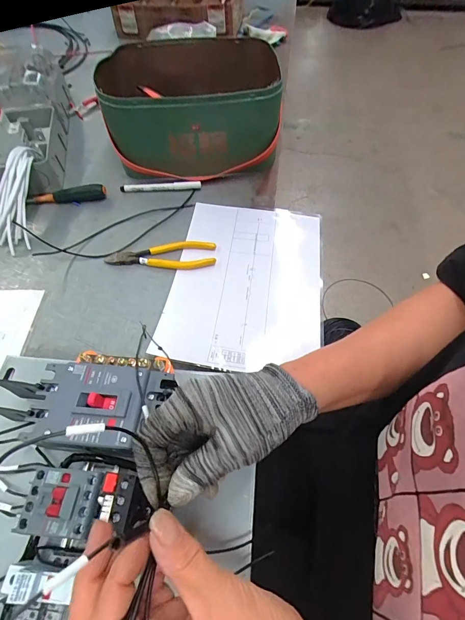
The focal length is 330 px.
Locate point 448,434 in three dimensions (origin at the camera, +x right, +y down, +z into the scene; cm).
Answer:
(12.7, 7.3, 19.2)

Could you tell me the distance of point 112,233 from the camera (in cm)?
51.1

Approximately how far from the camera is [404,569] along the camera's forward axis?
0.650ft

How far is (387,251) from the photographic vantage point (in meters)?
1.305

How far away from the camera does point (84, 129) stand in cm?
66.9

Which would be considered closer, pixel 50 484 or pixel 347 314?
pixel 50 484

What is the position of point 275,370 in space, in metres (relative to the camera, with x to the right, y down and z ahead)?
(0.033, 0.046, 0.246)

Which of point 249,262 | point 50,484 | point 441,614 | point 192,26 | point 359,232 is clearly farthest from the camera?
point 359,232

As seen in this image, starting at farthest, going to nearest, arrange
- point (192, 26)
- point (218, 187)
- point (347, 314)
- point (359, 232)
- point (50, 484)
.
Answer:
point (359, 232)
point (347, 314)
point (192, 26)
point (218, 187)
point (50, 484)

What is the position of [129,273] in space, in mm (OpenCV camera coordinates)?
(-151, -54, 477)

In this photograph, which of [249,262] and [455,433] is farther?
[249,262]

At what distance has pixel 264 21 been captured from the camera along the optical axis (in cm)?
89.0

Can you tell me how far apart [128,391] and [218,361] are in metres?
0.121

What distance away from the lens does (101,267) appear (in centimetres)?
48.3

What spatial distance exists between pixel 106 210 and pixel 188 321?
0.271 meters

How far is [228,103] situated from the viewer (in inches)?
20.01

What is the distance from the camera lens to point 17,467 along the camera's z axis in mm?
328

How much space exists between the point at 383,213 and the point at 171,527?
1485mm

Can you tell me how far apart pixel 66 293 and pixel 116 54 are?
433 millimetres

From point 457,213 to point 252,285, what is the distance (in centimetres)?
139.8

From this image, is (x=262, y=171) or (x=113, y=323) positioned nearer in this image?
(x=113, y=323)

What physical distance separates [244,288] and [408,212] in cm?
127.1

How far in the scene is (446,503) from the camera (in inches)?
7.09
